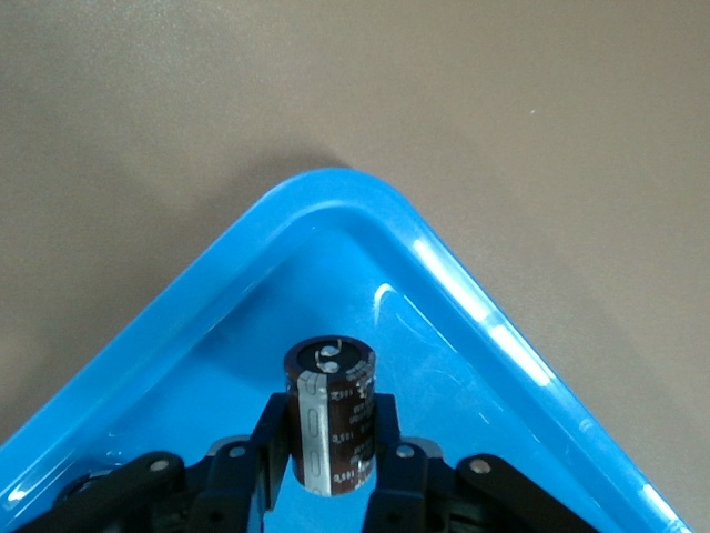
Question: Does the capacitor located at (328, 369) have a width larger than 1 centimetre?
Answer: Yes

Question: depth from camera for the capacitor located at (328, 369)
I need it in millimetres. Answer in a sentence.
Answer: The capacitor located at (328, 369) sits 131 millimetres from the camera.

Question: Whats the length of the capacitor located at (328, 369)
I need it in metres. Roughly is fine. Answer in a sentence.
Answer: The physical length of the capacitor located at (328, 369) comes to roughly 0.05 metres.

